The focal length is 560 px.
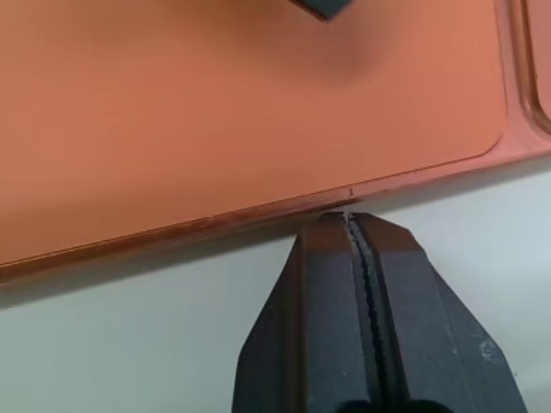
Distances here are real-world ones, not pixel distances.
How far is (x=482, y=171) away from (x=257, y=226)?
4.6cm

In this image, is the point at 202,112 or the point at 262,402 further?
the point at 202,112

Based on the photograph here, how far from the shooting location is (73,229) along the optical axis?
0.084 metres

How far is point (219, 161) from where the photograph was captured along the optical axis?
90mm

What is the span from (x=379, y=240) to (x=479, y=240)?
40 millimetres

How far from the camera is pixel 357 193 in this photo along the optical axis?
3.84 inches

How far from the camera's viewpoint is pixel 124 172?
3.36 inches

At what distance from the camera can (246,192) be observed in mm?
92

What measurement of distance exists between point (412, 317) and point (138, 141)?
0.158ft

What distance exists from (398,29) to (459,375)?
2.49 inches

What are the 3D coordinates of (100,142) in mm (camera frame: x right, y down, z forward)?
(-26, -10, 85)

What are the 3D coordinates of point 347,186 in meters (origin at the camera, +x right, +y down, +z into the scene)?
(0.012, -0.003, 0.097)

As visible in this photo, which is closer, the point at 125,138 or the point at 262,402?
the point at 262,402

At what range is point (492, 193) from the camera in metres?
0.111

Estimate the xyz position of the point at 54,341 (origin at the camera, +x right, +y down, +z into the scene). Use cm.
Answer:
(-3.6, 2.2, 9.3)

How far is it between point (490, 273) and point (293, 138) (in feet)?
0.163

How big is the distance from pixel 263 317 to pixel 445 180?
0.052m

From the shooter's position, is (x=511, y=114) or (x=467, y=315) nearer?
(x=467, y=315)

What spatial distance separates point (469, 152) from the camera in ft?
0.341

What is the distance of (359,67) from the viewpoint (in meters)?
0.096

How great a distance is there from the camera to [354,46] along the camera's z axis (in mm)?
96
